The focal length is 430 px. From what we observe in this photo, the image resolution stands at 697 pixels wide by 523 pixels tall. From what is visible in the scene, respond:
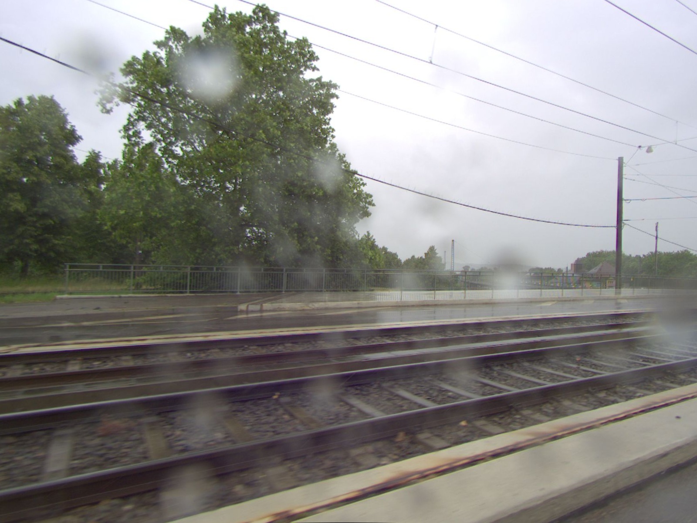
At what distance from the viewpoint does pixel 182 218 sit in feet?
59.9

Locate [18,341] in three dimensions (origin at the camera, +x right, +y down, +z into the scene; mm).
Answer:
(-5351, 1246, 6886)

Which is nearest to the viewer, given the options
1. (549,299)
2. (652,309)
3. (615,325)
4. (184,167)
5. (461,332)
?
(461,332)

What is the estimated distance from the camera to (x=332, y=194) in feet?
67.2

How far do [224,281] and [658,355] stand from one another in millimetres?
16965

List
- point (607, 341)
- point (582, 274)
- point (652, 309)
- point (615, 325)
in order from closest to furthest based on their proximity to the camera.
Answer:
point (607, 341) < point (615, 325) < point (652, 309) < point (582, 274)

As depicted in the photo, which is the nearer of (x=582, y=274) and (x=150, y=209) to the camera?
(x=150, y=209)

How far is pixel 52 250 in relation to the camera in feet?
90.5

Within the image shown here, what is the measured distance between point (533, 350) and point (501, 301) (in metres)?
16.5

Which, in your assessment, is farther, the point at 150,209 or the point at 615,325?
the point at 150,209

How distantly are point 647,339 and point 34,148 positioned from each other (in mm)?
31496

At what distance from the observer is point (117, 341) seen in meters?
7.23

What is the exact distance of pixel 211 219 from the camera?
19623mm

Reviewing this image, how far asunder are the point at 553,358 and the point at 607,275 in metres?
34.9

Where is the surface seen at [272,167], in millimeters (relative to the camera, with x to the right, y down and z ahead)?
(-3494, -4146, 19627)

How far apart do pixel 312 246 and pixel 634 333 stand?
51.4ft

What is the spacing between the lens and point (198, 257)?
19.8 metres

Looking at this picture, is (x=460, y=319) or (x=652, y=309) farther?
(x=652, y=309)

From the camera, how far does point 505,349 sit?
728 centimetres

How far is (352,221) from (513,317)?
564 inches

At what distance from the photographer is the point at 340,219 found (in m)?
22.0

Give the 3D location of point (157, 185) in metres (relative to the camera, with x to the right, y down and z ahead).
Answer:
(-7.65, -2.91, 17.14)

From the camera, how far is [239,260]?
812 inches
